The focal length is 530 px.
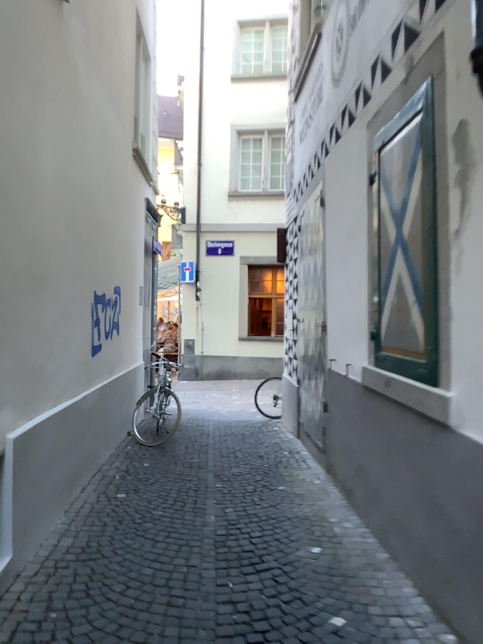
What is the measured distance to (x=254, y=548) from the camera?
3254 mm

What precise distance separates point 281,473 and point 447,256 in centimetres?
303

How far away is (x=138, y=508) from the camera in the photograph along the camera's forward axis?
386cm

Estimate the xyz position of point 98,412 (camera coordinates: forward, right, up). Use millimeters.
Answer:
(4777, -1276, -875)

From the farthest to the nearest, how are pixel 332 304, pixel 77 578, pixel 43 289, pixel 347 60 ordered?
pixel 332 304 → pixel 347 60 → pixel 43 289 → pixel 77 578

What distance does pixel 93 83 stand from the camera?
4496 mm

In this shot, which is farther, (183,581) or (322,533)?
(322,533)

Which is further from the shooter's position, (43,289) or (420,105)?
(43,289)

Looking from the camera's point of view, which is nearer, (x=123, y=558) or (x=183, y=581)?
(x=183, y=581)

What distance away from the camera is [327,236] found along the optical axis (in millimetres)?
4820

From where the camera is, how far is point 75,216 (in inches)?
158

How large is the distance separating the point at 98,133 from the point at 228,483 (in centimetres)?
328

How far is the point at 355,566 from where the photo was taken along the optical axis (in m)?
2.99

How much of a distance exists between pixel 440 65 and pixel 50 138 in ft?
7.49

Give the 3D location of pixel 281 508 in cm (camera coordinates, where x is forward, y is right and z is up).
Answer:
(396, 31, -144)

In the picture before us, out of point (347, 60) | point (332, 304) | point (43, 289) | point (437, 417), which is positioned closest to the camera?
point (437, 417)

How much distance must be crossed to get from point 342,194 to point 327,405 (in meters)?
1.90

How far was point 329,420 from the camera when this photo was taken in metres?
4.79

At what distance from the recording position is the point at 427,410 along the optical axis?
2.65 meters

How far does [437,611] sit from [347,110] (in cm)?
333

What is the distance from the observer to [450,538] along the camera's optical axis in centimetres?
235

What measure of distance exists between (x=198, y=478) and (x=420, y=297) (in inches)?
109

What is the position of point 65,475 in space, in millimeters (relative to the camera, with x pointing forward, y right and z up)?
(3736, -1227, -1125)
